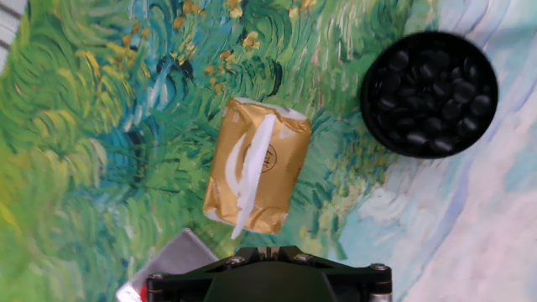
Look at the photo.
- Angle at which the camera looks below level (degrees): 83°
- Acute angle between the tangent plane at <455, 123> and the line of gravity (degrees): 88°
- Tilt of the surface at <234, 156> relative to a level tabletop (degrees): 26°
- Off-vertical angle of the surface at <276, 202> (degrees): 63°
